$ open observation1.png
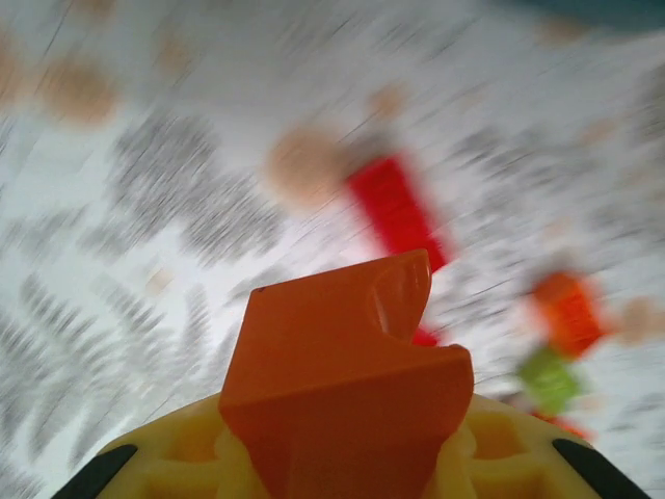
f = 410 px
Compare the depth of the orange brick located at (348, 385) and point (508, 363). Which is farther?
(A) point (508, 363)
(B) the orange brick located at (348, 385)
A
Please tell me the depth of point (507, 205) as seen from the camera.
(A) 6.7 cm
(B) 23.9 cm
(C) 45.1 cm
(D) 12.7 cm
B
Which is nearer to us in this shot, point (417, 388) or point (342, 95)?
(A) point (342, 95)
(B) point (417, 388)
B
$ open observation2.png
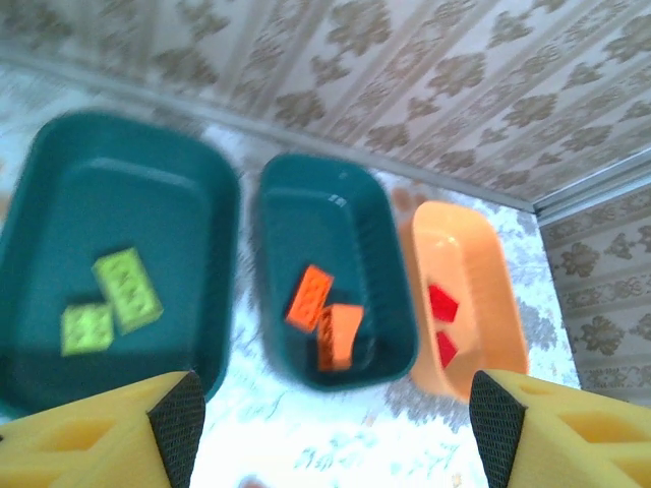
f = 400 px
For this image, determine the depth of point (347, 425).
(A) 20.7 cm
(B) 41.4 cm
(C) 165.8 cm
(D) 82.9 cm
B
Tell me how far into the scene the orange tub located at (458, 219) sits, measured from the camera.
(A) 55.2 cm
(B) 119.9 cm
A
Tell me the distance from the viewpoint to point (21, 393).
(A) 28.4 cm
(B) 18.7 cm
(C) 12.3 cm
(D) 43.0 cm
A
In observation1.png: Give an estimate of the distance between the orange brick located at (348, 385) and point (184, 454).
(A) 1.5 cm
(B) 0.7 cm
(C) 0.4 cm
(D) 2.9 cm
D
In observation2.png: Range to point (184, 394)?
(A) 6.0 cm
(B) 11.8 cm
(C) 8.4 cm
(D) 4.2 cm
C
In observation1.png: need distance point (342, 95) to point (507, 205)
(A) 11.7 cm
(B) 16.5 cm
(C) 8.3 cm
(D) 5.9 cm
A
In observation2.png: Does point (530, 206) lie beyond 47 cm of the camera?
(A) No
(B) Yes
B
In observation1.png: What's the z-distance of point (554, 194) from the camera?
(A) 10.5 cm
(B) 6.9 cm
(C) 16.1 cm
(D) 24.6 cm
D
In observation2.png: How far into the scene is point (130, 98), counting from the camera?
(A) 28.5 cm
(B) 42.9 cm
B
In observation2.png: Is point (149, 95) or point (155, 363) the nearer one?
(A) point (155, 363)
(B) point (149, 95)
A
